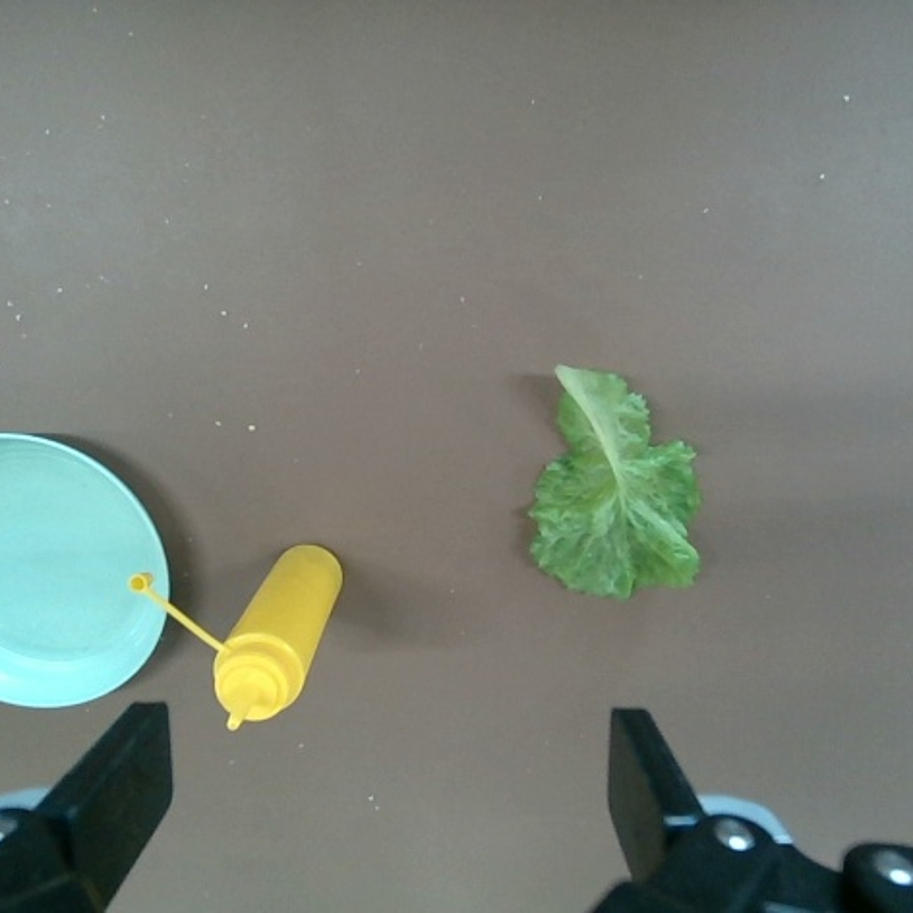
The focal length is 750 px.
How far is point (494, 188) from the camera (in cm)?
46.6
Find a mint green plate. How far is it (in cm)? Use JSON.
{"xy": [18, 540], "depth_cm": 52.2}
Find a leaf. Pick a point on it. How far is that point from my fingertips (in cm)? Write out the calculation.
Where the fingertips would meet: pixel (396, 724), depth ~ 16.4 cm
Leaf: pixel (616, 505), depth ~ 48.7 cm
Ahead = object depth - fingertip depth = 48.7 - 16.4 = 32.3 cm
Right of the fingertips ~ 12.1 cm
Down from the fingertips ~ -2.5 cm
Total distance = sqrt(ahead**2 + right**2 + down**2) = sqrt(32.3**2 + 12.1**2 + (-2.5)**2) = 34.6 cm
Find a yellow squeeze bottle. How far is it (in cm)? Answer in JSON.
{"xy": [262, 662], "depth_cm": 37.7}
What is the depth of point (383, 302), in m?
0.483
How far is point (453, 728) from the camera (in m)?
0.551
